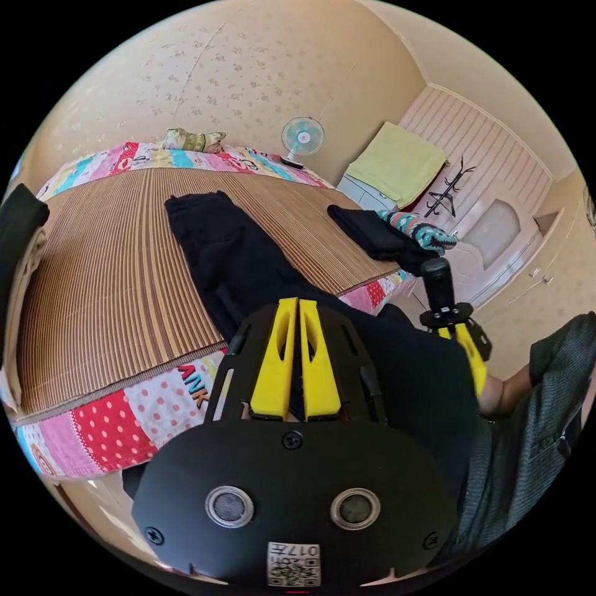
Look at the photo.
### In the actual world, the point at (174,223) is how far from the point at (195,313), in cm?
Approximately 28.8 centimeters.

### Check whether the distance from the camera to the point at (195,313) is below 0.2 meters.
Nope.

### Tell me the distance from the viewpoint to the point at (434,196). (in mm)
Approximately 1812 millimeters.

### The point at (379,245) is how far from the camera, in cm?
Approximately 79.1 centimeters.

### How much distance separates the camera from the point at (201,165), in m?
Approximately 0.771 meters.

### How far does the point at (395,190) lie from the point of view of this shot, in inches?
Approximately 75.8 inches.

